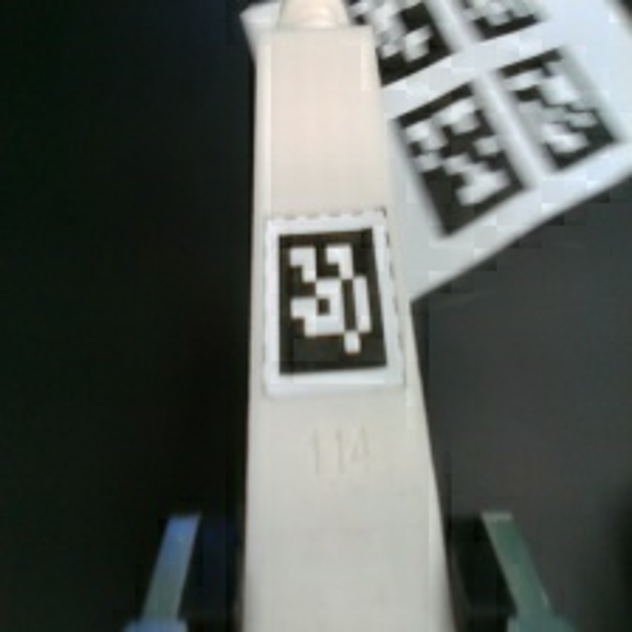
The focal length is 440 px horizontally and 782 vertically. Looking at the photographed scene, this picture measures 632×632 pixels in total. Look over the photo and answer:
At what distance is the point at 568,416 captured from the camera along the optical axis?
168mm

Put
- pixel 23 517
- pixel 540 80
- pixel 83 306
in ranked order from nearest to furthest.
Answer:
pixel 23 517, pixel 83 306, pixel 540 80

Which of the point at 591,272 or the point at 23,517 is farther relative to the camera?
the point at 591,272

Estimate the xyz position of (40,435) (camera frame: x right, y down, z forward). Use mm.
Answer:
(-97, 24, 155)

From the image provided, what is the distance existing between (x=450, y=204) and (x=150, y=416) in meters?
0.13

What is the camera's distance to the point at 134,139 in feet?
0.68

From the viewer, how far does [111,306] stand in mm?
174

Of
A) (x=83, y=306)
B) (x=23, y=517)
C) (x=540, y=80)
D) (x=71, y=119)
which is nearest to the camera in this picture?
(x=23, y=517)

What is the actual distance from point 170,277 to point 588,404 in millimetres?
165

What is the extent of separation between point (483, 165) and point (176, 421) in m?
0.15

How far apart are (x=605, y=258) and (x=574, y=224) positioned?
15mm

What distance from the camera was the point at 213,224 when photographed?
0.19 m

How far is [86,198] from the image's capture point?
19.2 cm

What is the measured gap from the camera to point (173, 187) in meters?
0.20

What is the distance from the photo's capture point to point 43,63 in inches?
8.77

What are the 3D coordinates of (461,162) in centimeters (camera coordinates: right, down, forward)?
(6.6, -3.9, 21.0)

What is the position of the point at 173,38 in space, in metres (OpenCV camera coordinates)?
(-0.077, -0.080, 0.234)

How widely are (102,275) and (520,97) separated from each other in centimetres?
20.3

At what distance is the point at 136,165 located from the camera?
20.1 cm

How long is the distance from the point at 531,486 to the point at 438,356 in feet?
0.13

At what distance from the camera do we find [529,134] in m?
0.22

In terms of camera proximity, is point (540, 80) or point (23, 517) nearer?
point (23, 517)
